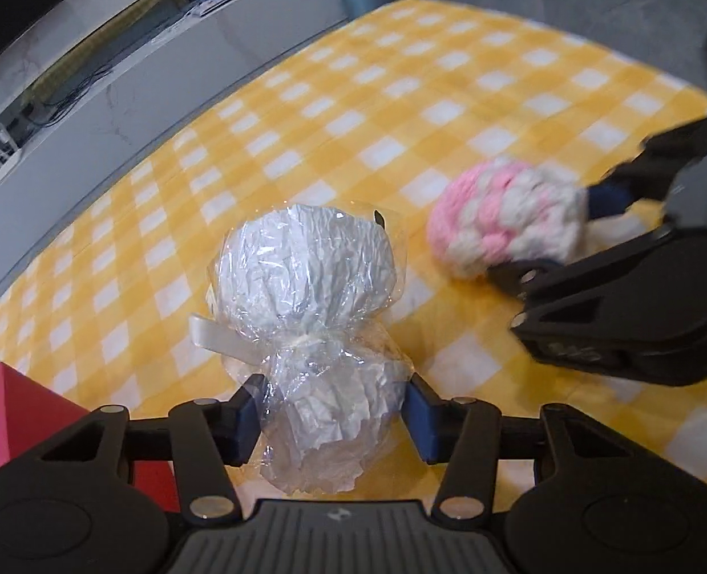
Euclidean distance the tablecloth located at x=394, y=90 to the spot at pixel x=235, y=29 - 1.395 m
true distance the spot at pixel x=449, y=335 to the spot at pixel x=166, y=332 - 0.201 m
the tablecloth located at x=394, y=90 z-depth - 0.352 m
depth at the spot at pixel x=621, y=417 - 0.165 m
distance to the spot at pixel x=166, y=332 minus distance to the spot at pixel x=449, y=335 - 0.074 m
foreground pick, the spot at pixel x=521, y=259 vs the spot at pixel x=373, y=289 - the spot at pixel x=373, y=289
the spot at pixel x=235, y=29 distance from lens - 1.377 m
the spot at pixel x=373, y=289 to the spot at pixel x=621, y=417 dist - 0.132 m
